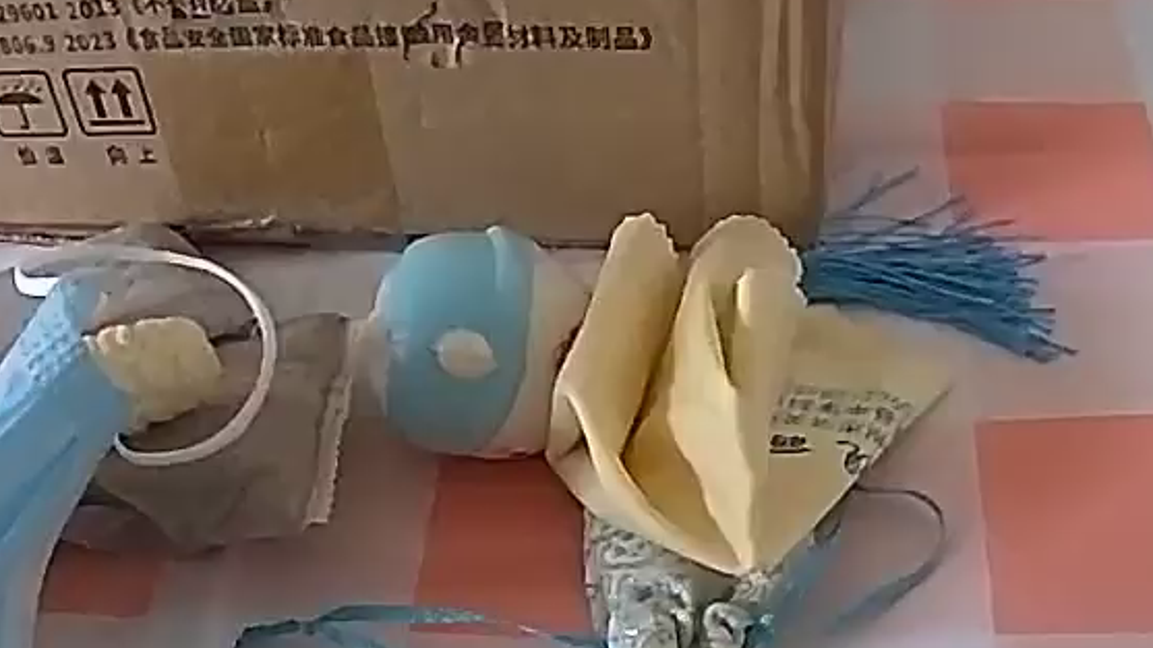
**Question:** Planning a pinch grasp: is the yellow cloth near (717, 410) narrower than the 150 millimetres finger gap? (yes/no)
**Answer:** yes

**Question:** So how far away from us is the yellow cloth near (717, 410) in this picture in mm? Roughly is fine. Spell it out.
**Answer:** two hundred seventy-three millimetres

